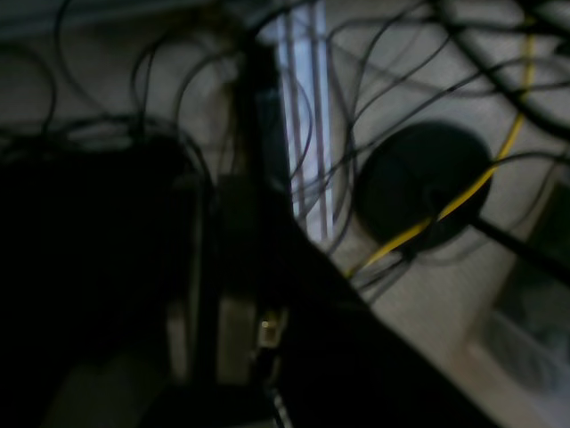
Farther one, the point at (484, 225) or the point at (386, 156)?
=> The point at (484, 225) is the more distant one.
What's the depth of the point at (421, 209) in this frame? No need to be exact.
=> It's 76 cm away.
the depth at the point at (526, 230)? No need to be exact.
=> The camera is 89 cm from the point at (526, 230).
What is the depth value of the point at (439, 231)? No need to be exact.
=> Around 81 cm.
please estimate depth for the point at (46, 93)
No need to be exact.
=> That's 54 cm.
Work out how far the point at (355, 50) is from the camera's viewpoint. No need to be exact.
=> Looks like 65 cm.
